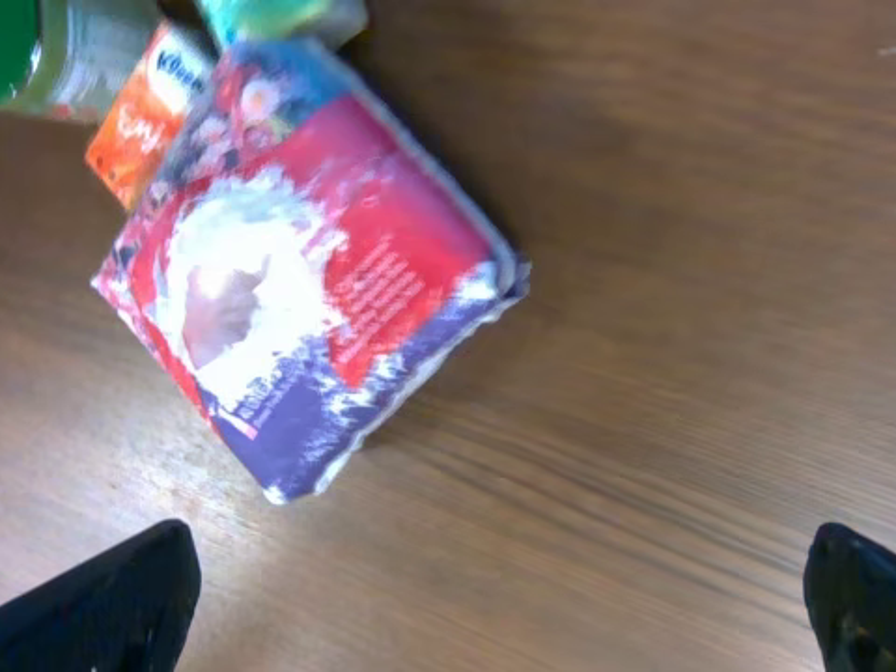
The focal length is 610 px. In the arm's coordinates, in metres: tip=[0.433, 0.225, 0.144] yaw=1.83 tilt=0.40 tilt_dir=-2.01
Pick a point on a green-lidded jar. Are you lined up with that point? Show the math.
Green-lidded jar: pixel (38, 56)
Where the gripper would land: (616, 360)
Offset right in the image ≈ -0.204 m
Offset up in the image ≈ 0.112 m
Image right, in the arm's axes = (cos(yaw), sin(yaw)) = (cos(1.83), sin(1.83)) = (-0.256, 0.967)
Image up, in the arm's axes = (-sin(yaw), cos(yaw)) = (-0.967, -0.256)
Move = offset right × image right + offset up × image up = -0.204 × (-0.256, 0.967) + 0.112 × (-0.967, -0.256) = (-0.056, -0.226) m
Goal = tip + move = (0.433, 0.225) + (-0.056, -0.226) = (0.377, -0.001) m
Length of the move = √((-0.056)² + (-0.226)²) = 0.233 m
Lined up (within 0.02 m)? 0.233 ≥ 0.02, so no
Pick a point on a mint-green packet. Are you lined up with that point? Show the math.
Mint-green packet: pixel (336, 28)
Where the gripper would land: (616, 360)
Offset right in the image ≈ -0.106 m
Offset up in the image ≈ 0.124 m
Image right, in the arm's axes = (cos(yaw), sin(yaw)) = (cos(1.83), sin(1.83)) = (-0.256, 0.967)
Image up, in the arm's axes = (-sin(yaw), cos(yaw)) = (-0.967, -0.256)
Move = offset right × image right + offset up × image up = -0.106 × (-0.256, 0.967) + 0.124 × (-0.967, -0.256) = (-0.093, -0.134) m
Goal = tip + move = (0.433, 0.225) + (-0.093, -0.134) = (0.340, 0.091) m
Length of the move = √((-0.093)² + (-0.134)²) = 0.163 m
Lined up (within 0.02 m)? 0.163 ≥ 0.02, so no
